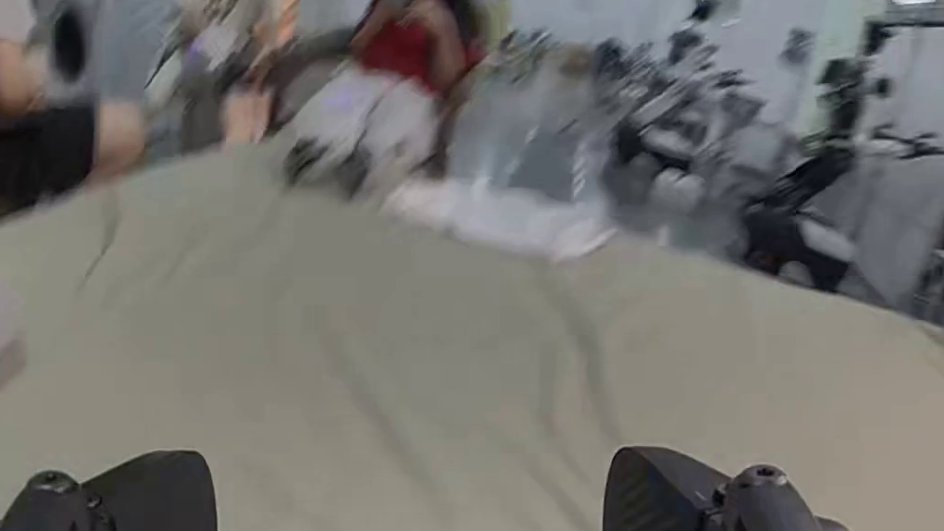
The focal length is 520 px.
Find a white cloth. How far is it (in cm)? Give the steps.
Position in the image: (525, 224)
Edge pixels: (393, 192), (605, 242)
Size in pixels = sqrt((605 - 393)**2 + (242 - 192)**2) = 218 px
Actual size ~ 43.2 cm
Depth = focal length * actual size / size in pixels = 520 * 43.2 / 218 = 103.0 cm
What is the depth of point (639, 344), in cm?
68.2
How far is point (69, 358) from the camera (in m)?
0.442
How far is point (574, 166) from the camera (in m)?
3.885
